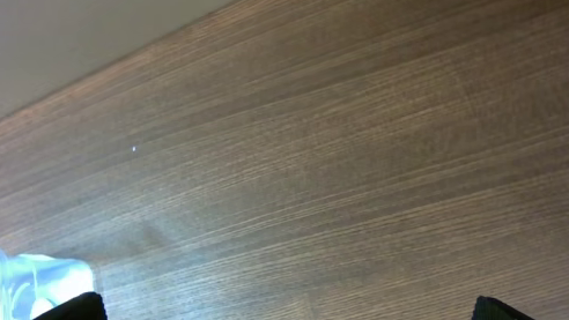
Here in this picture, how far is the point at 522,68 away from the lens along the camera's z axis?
29.3cm

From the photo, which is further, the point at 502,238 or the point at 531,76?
the point at 531,76

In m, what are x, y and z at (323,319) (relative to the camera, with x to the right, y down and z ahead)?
(0.031, 0.126, 0.290)

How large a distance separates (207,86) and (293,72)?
0.09 m

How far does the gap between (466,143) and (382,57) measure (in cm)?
10.3

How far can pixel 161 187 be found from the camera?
36.0cm

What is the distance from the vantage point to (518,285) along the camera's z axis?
25.8cm

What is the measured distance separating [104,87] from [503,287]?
1.370 feet

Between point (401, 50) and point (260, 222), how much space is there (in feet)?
0.63

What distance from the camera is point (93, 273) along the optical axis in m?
0.36

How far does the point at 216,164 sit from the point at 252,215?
0.06 m

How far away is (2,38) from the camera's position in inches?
13.56

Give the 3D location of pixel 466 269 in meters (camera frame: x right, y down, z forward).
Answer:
(0.134, 0.081, 0.270)

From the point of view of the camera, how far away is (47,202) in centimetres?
39.6

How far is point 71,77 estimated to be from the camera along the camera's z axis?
1.374ft

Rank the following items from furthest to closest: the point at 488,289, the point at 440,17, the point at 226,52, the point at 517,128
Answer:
1. the point at 226,52
2. the point at 440,17
3. the point at 517,128
4. the point at 488,289

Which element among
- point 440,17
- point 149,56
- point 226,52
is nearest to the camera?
point 440,17

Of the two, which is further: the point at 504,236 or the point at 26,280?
the point at 26,280

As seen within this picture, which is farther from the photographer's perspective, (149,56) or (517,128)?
(149,56)

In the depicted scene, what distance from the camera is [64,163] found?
0.40 m

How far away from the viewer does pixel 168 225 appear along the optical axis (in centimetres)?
34.8

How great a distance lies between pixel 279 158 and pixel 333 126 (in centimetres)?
5.5

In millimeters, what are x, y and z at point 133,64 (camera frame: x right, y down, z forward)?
(-161, -102, 406)
